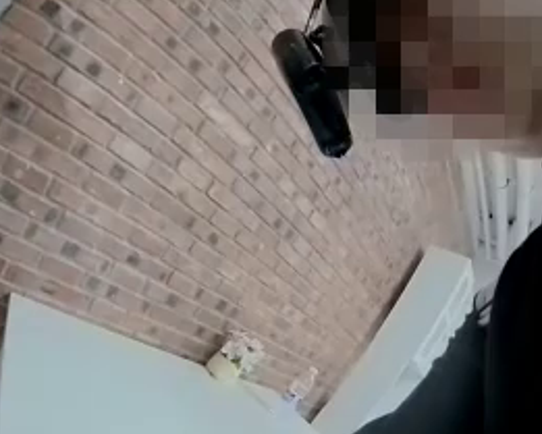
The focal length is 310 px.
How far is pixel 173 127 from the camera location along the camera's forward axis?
0.78 metres

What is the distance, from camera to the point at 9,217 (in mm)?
550

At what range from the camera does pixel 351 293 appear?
5.166 feet

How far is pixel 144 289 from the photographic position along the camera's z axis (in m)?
0.81

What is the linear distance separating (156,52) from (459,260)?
6.227 feet

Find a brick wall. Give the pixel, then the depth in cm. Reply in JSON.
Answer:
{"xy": [133, 129], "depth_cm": 71.4}

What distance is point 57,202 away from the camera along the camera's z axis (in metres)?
0.62

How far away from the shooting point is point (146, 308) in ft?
2.71

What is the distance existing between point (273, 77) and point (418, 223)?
1312mm

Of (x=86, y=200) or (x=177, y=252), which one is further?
(x=177, y=252)

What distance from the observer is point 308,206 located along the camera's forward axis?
1.19 m

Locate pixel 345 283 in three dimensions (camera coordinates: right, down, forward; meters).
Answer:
(0.362, 0.304, 1.508)

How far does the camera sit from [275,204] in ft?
3.52

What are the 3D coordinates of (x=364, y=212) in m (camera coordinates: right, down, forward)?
(0.415, -0.025, 1.456)

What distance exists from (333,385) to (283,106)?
1.58 m

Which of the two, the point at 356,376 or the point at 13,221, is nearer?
the point at 13,221

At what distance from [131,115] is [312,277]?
92.8 cm

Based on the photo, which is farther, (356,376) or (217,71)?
(356,376)
